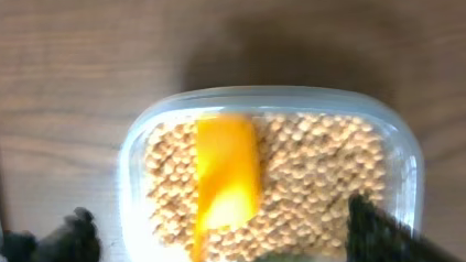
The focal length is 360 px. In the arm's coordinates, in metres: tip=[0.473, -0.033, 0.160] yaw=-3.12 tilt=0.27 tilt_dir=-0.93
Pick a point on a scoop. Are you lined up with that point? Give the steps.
Scoop: at (227, 142)
Where the gripper would land: (243, 136)
Error right in the image ≈ -0.008 m
Error up in the image ≈ -0.003 m
Image right, in the arm's axes = (cos(yaw), sin(yaw)) = (cos(-3.12), sin(-3.12)) = (-1.000, -0.022)
Image up, in the arm's axes = (-sin(yaw), cos(yaw)) = (0.022, -1.000)
Move = error right × image right + error up × image up = -0.008 × (-1.000, -0.022) + (-0.003) × (0.022, -1.000) = (0.008, 0.003) m
New position = tip + move = (0.473, -0.033) + (0.008, 0.003) = (0.481, -0.030) m
Length of the move = √(0.008² + 0.003²) = 0.009 m
Lined up (within 0.02 m)? 0.009 < 0.02, so yes
